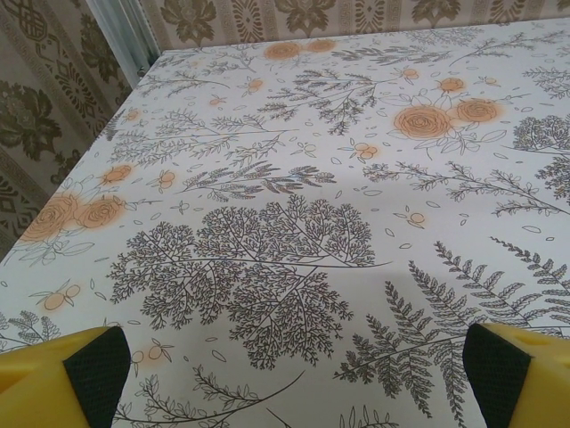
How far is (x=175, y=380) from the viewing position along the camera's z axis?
0.162 m

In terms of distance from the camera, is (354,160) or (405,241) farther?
(354,160)

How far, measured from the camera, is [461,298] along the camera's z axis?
0.547 ft

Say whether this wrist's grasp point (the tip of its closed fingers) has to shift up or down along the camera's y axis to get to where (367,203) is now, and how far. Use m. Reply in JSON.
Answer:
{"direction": "up", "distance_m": 0.041}

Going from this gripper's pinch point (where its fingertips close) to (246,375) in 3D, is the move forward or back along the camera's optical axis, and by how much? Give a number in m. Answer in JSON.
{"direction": "forward", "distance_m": 0.065}

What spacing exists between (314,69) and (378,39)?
80mm

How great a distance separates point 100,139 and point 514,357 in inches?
12.96

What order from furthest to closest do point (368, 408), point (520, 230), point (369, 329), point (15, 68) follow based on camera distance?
point (15, 68)
point (520, 230)
point (369, 329)
point (368, 408)

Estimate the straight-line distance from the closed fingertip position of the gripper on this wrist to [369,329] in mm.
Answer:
82

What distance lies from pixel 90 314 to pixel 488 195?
23.8 centimetres

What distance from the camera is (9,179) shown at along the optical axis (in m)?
0.295

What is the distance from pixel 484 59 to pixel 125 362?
0.345 metres

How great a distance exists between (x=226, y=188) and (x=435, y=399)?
17.0cm

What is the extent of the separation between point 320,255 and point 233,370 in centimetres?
7.4

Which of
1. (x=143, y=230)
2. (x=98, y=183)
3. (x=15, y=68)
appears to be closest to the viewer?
(x=143, y=230)

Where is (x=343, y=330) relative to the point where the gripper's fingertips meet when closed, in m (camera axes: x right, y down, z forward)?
(0.025, 0.021, 0.072)

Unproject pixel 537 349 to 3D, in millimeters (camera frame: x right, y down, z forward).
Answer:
(53, 28, 73)

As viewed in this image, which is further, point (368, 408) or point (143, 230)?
point (143, 230)

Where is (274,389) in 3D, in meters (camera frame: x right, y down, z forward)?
(-0.006, 0.077, 0.153)

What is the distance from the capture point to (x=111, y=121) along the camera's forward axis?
1.055 ft

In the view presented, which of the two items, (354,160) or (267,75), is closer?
(354,160)

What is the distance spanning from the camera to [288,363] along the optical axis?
0.522ft

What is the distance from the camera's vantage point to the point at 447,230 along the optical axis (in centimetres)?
19.2

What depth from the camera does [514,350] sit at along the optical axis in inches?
2.87

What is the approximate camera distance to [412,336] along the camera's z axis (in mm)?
159

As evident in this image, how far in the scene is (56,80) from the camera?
340 mm

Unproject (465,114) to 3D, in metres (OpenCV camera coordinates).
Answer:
(0.131, -0.074, 0.254)
